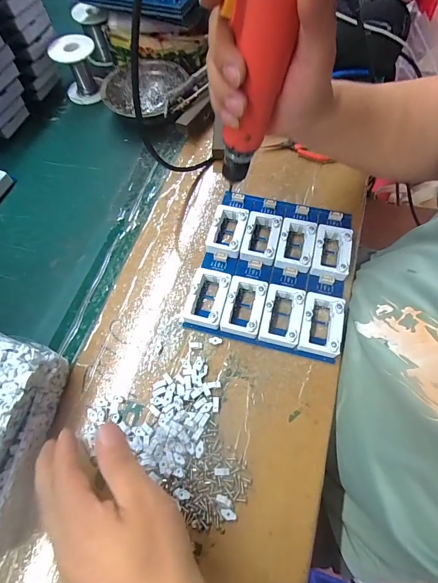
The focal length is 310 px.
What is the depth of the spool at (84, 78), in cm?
47.7
